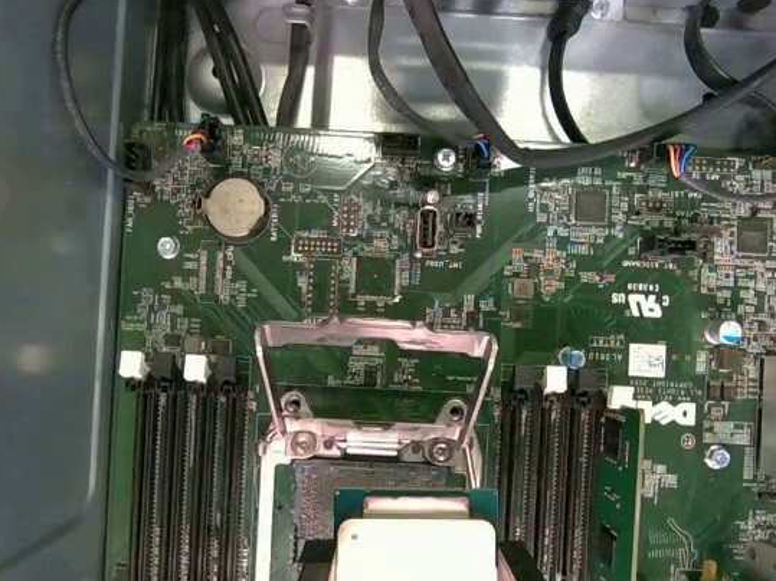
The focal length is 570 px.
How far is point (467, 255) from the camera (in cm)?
19.9
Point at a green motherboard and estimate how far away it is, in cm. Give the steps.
Pixel: (605, 271)
Opposite edges: (120, 383), (760, 383)
Apparent size = 760 - 120 = 640 px
Real size: about 21.8 cm
Distance = focal length * real size / apparent size = 570 * 21.8 / 640 = 19.4 cm
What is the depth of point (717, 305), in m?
0.199
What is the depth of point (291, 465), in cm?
19.4
